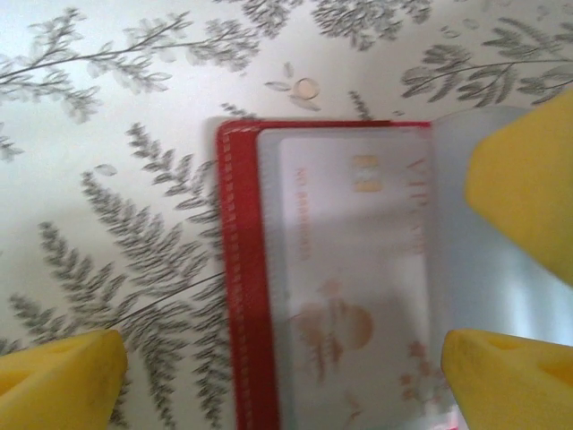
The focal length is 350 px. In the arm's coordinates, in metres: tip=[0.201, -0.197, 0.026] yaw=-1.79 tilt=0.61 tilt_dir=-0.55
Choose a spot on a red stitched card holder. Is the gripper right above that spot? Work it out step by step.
Red stitched card holder: at (243, 269)
Spot straight below the gripper: (290, 337)
Error right in the picture ≈ -0.014 m
Error up in the picture ≈ 0.020 m
Picture right, in the arm's axes = (cos(yaw), sin(yaw)) = (cos(-1.79), sin(-1.79)) = (-0.217, -0.976)
Picture up, in the arm's axes = (-sin(yaw), cos(yaw)) = (0.976, -0.217)
Move = error right × picture right + error up × picture up = -0.014 × (-0.217, -0.976) + 0.020 × (0.976, -0.217) = (0.023, 0.009) m
Target = tip + move = (0.201, -0.197) + (0.023, 0.009) = (0.224, -0.188) m
Distance to move = √(0.023² + 0.009²) = 0.025 m
Lined up (within 0.02 m)? 0.025 ≥ 0.02, so no
